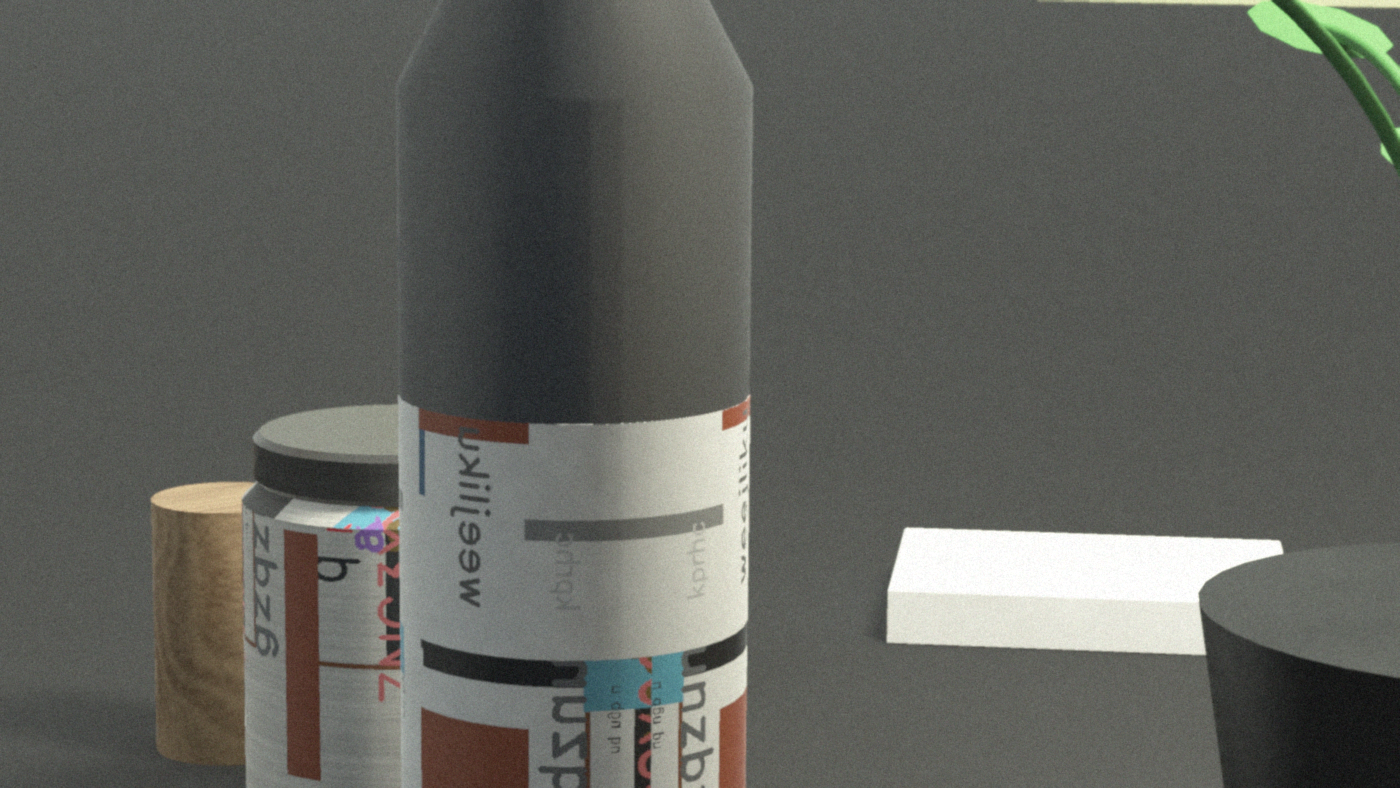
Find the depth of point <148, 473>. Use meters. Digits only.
1.46
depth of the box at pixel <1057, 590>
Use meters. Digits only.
1.17
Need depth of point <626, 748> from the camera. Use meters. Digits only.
0.78
